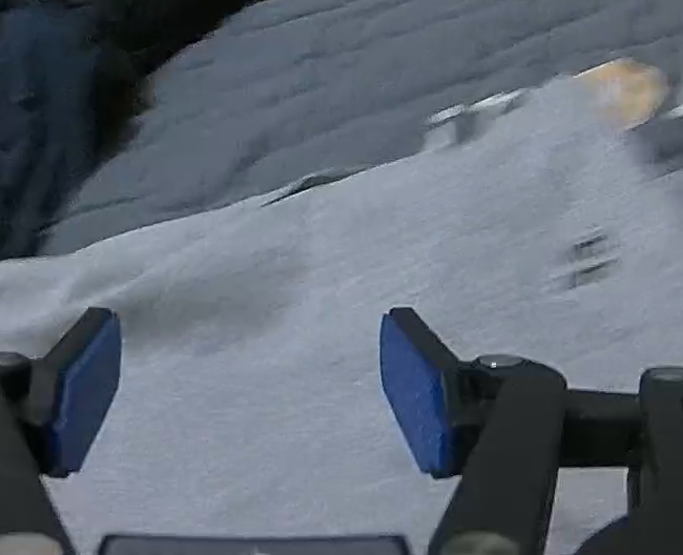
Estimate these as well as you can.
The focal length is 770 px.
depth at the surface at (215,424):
0.33 m
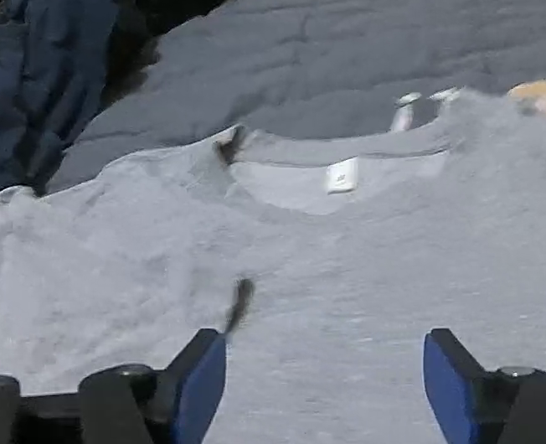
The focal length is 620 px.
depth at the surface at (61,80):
0.51 m
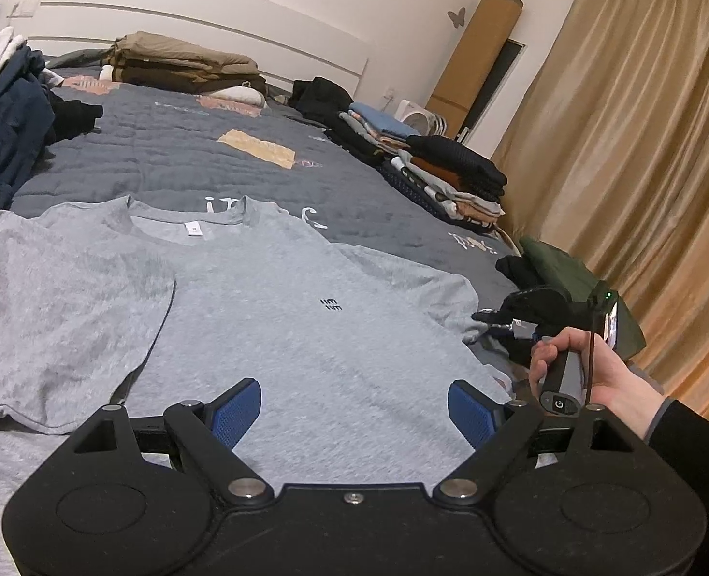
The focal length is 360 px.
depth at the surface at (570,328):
0.32 m
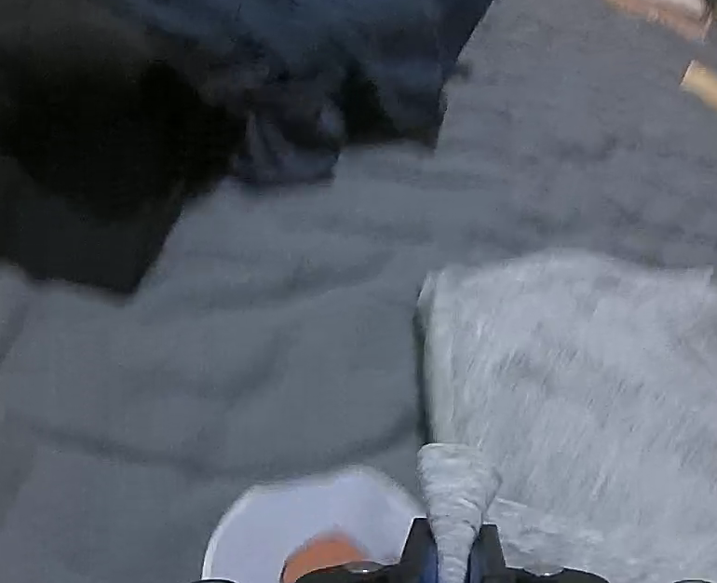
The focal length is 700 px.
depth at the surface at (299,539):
0.18 m
